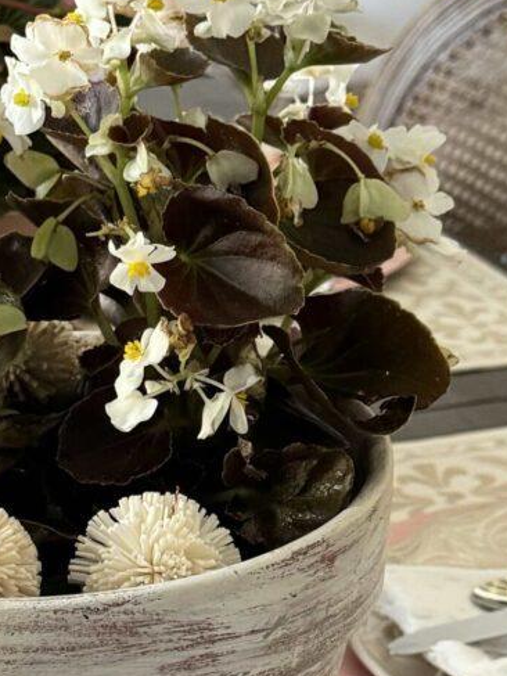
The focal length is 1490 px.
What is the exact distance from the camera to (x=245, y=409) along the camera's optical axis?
1.43 feet

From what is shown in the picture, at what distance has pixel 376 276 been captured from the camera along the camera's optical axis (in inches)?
17.6

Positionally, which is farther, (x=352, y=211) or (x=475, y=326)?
(x=475, y=326)

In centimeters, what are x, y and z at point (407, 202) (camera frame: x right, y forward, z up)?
(4, 44, 4)

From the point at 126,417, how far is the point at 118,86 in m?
0.09

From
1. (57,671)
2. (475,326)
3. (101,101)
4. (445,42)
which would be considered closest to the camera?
(57,671)

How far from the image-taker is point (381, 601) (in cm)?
68

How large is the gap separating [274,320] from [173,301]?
38 millimetres

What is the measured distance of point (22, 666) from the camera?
35 centimetres

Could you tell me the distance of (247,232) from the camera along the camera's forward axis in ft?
1.27

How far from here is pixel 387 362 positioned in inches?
17.4

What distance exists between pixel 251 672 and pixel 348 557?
1.6 inches

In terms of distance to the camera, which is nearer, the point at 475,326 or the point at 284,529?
the point at 284,529

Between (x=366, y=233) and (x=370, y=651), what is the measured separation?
28 centimetres

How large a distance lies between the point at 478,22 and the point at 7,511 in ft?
4.21

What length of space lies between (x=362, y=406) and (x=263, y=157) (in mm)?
83

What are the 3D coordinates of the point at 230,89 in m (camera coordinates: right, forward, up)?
(-0.03, 2.18, 0.36)

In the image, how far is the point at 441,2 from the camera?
1.63m

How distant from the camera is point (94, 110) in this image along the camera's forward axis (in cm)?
42

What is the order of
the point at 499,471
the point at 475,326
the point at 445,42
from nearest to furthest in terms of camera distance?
the point at 499,471, the point at 475,326, the point at 445,42

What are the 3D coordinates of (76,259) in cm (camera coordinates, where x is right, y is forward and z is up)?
(-5, 42, 2)

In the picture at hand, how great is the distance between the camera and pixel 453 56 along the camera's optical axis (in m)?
1.63
